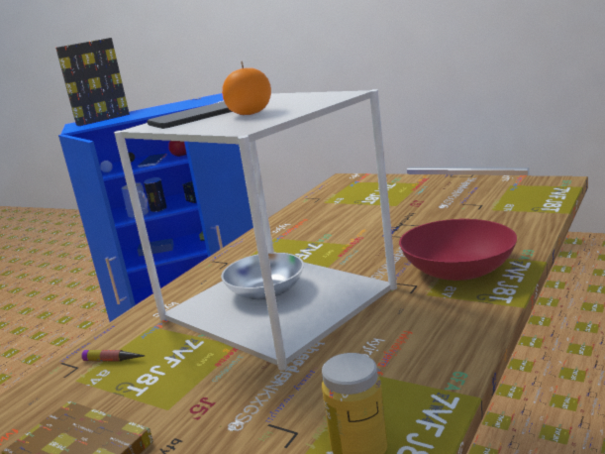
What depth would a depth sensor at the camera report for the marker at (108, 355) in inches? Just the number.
35.4
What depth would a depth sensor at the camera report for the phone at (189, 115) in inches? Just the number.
35.3
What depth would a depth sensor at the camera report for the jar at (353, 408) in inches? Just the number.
24.3
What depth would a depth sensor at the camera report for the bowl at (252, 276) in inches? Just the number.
42.7
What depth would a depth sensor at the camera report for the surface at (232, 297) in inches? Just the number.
40.9
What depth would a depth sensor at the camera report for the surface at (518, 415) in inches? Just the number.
72.7
